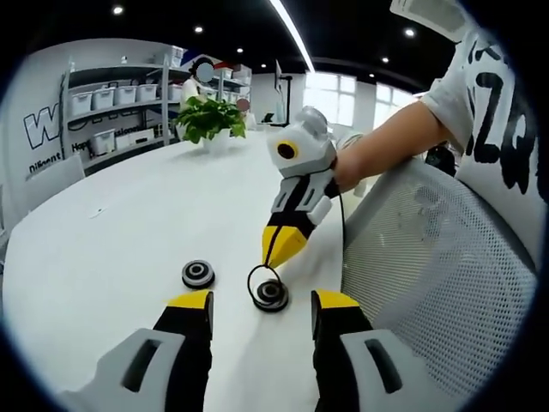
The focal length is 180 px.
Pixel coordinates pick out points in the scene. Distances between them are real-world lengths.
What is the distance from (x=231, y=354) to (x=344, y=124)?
18.605 ft

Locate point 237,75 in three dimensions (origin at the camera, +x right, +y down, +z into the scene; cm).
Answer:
(-77.8, -314.7, 340.4)

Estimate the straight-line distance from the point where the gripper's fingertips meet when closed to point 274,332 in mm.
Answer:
90

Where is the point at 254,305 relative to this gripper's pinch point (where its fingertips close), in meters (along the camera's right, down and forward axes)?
(-0.022, 0.057, 0.078)

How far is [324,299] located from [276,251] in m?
0.095

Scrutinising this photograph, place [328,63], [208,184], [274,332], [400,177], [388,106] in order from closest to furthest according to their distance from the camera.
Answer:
[274,332], [400,177], [208,184], [328,63], [388,106]

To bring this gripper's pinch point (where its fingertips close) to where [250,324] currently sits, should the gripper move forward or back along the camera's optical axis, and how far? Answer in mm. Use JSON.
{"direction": "forward", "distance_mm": 55}

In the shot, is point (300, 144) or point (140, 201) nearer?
point (300, 144)

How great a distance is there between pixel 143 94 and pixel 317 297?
8.387ft

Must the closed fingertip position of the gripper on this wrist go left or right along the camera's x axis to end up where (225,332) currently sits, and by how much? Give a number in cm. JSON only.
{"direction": "left", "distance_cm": 5.2}

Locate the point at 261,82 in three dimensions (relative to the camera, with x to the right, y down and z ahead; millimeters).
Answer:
(-278, -3962, 4706)

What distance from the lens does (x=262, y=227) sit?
33.6cm

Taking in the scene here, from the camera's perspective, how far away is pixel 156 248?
0.258 metres

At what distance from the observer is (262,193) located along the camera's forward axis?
465mm

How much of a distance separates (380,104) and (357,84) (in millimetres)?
892

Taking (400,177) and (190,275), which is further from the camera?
(400,177)

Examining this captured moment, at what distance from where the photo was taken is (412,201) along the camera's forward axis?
0.694 ft

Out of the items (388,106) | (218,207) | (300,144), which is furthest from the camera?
(388,106)

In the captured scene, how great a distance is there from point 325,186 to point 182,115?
82.4 cm

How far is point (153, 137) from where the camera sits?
6.903 ft

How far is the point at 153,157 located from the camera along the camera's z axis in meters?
0.829

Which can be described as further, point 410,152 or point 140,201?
point 140,201

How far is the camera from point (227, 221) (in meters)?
0.347

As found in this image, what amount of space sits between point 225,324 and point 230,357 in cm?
4.1

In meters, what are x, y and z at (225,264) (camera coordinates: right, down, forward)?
(-0.065, 0.080, 0.248)

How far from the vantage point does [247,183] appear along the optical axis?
519 millimetres

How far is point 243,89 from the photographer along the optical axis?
394.4cm
